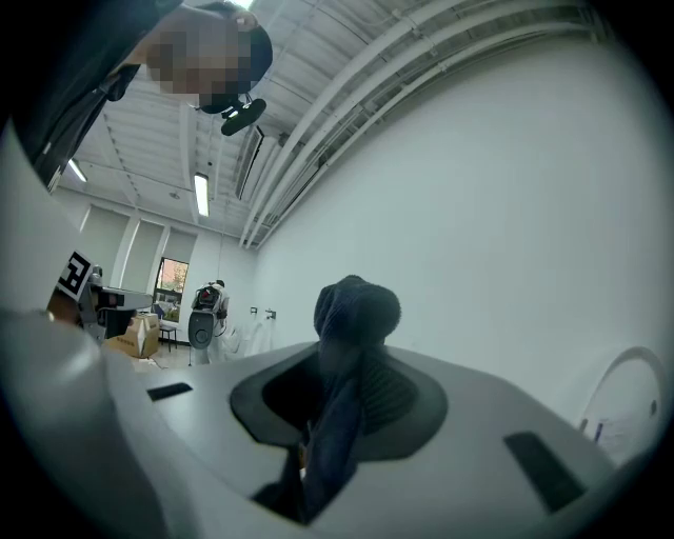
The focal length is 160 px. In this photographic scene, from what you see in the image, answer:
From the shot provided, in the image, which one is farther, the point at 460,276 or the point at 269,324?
the point at 269,324

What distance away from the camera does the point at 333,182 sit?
1400 mm

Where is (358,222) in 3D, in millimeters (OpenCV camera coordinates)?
(110, -275, 983)

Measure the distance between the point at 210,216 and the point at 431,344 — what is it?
4.073m

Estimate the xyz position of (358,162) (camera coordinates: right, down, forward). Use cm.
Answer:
(14.0, -84.1, 115.4)

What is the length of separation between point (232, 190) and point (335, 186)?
1.934m

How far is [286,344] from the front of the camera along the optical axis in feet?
4.493

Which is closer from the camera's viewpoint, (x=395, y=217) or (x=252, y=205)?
(x=395, y=217)

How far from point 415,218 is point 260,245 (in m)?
3.544

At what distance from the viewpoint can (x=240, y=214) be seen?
9.020 ft

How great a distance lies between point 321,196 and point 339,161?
394 millimetres

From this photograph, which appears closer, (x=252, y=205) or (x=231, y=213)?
(x=252, y=205)

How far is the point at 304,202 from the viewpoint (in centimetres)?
187.5

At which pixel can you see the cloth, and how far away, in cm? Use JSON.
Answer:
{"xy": [353, 317], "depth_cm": 8.7}

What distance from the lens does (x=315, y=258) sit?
4.297 ft

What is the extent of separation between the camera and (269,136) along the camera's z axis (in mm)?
1176

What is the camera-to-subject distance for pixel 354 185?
1121mm

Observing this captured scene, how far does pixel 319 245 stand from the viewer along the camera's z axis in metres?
1.308
